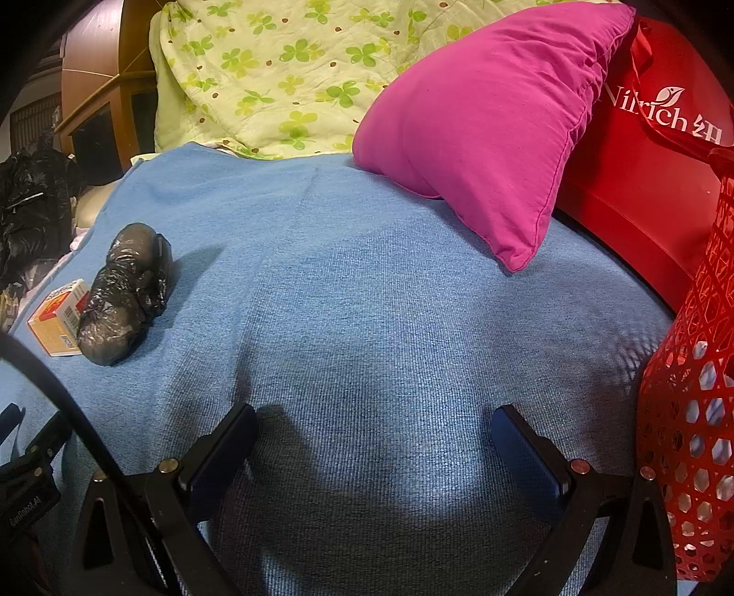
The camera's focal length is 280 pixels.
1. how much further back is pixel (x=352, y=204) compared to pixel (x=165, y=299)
From the camera, pixel (x=352, y=204) is more distant than pixel (x=165, y=299) by 0.087 metres.
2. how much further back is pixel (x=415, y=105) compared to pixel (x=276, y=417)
From the camera, pixel (x=415, y=105) is more distant than pixel (x=276, y=417) by 0.096 metres.
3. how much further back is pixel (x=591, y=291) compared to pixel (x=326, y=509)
From the camera, pixel (x=591, y=291) is more distant than pixel (x=326, y=509) by 0.087 metres.
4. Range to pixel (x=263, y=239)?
Pixel (x=263, y=239) is at a depth of 0.213 metres.
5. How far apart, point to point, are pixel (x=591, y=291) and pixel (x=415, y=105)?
The distance separating pixel (x=591, y=291) and pixel (x=415, y=105) is roughly 0.225 metres.
